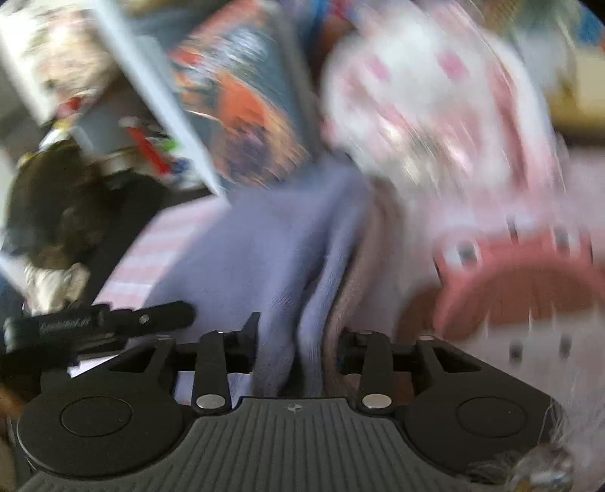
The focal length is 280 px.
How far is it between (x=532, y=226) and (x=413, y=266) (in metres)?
0.106

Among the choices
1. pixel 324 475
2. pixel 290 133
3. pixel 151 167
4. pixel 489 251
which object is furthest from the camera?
pixel 151 167

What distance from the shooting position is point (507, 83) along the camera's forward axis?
0.422ft

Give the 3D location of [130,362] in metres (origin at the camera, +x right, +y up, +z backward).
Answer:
(-0.049, -0.033, -0.071)

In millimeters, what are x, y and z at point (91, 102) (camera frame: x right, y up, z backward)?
(-451, 336, -447)

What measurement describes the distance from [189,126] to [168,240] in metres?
0.173

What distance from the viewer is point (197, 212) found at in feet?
1.382

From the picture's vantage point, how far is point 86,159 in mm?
465

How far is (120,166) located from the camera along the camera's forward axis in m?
0.524

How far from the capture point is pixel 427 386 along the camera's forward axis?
0.063m

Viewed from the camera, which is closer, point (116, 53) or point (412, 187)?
point (412, 187)

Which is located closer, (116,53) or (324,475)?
(324,475)

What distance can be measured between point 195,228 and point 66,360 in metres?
0.289

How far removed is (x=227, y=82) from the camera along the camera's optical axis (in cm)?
25.4

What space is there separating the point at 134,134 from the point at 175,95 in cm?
16.4

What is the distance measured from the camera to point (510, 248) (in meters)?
0.160

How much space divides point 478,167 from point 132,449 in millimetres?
246

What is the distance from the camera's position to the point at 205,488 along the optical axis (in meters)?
0.032

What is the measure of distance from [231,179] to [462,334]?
0.303 m

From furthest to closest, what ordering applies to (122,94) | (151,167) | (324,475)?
(122,94), (151,167), (324,475)

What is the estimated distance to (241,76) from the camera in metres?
0.240

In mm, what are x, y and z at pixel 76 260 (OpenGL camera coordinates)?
(-410, -16, -422)

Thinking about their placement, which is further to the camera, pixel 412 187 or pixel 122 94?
pixel 122 94
